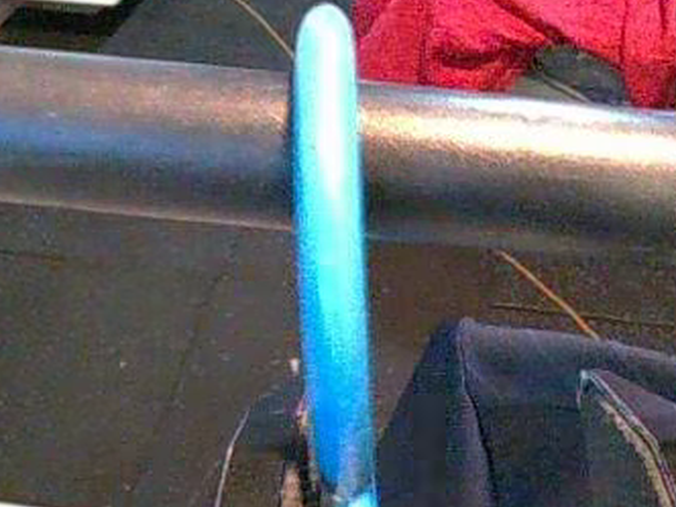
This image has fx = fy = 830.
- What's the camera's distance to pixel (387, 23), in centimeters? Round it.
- 130 cm
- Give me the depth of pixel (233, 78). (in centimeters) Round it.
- 10 cm
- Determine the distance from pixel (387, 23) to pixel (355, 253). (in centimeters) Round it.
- 127 cm
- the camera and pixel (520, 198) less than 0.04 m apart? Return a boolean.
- false
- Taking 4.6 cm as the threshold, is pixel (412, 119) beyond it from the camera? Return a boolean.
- true
